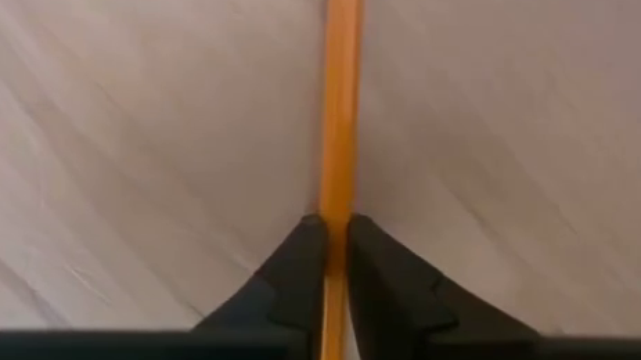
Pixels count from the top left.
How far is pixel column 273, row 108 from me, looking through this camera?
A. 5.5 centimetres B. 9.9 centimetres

B

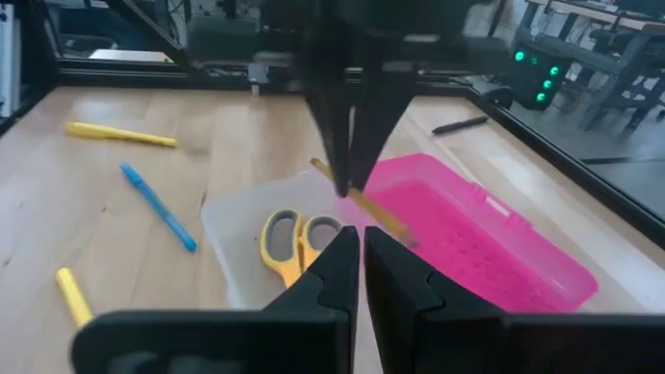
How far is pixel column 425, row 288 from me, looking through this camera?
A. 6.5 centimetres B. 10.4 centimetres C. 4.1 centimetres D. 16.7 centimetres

A

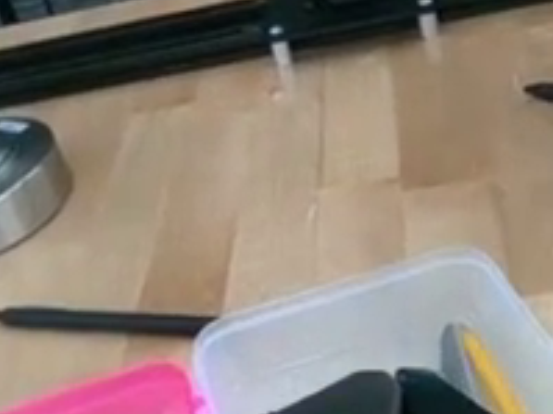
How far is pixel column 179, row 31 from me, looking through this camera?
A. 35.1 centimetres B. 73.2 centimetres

B

